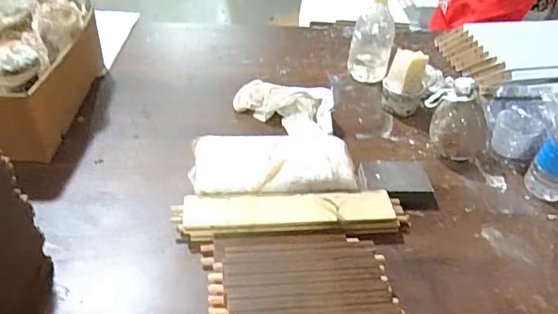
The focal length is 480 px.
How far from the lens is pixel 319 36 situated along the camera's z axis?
1.08 metres

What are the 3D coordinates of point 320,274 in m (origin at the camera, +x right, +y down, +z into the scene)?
(0.046, 0.130, 0.527)

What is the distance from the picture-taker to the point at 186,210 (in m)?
0.62

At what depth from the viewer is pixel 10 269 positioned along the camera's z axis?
1.648 feet

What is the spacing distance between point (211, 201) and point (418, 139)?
1.280 ft

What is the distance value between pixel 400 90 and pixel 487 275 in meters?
0.35

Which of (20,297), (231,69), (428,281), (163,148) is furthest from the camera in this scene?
(231,69)

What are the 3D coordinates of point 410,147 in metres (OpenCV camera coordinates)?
(0.222, -0.016, 0.804)

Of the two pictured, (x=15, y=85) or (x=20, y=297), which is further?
(x=15, y=85)

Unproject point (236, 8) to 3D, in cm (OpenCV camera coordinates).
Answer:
(-25.4, -88.4, 284.0)

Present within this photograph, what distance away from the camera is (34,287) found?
1.802 feet

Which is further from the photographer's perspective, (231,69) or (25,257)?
(231,69)

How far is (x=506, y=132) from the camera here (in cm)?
79.7

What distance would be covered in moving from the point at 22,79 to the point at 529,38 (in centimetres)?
118.8

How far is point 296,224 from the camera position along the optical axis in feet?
2.06

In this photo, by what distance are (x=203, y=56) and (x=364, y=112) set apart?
35.4cm

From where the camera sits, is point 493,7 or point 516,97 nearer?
point 516,97

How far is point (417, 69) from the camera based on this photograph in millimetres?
830

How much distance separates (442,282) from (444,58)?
1.948 ft

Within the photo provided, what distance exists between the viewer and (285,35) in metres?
1.07

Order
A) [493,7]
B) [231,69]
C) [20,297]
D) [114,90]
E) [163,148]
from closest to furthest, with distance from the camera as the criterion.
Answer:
[20,297], [163,148], [114,90], [231,69], [493,7]

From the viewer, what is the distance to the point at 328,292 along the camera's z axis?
513 millimetres

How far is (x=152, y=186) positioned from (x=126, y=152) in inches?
3.43
